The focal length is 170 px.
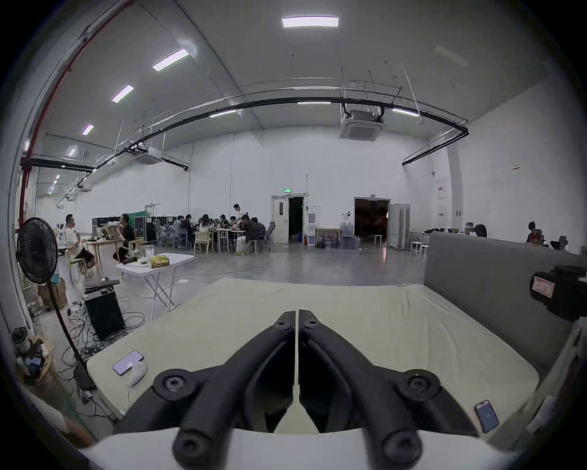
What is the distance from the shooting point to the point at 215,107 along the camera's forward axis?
4738 mm

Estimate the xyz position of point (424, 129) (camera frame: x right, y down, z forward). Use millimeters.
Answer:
(5711, -4641, 5273)

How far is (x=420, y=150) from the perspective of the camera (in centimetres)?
607.2

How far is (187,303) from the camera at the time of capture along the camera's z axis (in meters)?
1.009

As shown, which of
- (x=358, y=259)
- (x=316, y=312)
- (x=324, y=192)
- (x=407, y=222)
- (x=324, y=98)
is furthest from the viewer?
(x=324, y=192)

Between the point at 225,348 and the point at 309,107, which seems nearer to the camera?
the point at 225,348

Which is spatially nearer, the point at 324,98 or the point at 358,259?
the point at 324,98

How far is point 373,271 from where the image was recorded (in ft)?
11.686

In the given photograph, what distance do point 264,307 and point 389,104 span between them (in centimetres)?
438.3

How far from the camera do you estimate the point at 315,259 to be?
475.5 centimetres

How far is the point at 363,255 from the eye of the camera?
201.50 inches

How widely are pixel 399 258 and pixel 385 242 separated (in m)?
2.788

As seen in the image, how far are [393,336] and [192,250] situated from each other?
6.074 m

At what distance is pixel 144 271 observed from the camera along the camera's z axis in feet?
2.835

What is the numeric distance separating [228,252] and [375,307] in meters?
4.978

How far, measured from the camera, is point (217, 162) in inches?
289.86

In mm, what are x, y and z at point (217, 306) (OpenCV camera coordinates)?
(-505, 469, 1029)

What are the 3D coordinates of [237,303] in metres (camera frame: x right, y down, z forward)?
(-0.385, 0.468, 1.099)

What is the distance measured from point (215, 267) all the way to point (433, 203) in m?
9.034

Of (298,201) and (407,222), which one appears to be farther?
(298,201)

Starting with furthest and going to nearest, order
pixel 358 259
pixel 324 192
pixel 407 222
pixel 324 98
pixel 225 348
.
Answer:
1. pixel 324 192
2. pixel 407 222
3. pixel 358 259
4. pixel 324 98
5. pixel 225 348

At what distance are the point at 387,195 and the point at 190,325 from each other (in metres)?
7.814

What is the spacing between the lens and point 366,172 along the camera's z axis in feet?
21.995
